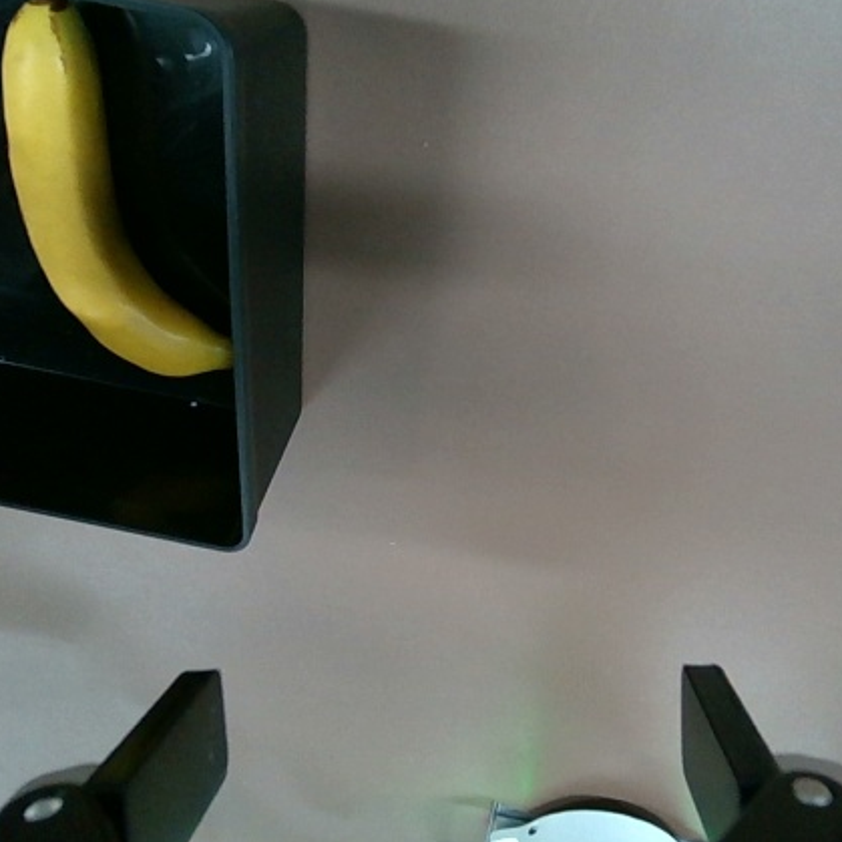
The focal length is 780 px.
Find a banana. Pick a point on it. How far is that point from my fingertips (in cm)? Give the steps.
Where the fingertips would meet: pixel (453, 682), depth ≈ 16.4 cm
Banana: pixel (55, 125), depth ≈ 33.8 cm
Ahead = object depth − fingertip depth = 33.8 − 16.4 = 17.4 cm
Right of the fingertips ≈ -18.7 cm
Down from the fingertips ≈ -18.0 cm
Total distance = √(ahead² + right² + down²) = √(17.4² + (-18.7)² + (-18.0)²) = 31.2 cm
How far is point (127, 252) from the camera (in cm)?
38.9
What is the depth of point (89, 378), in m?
0.458
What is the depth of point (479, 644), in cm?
53.8
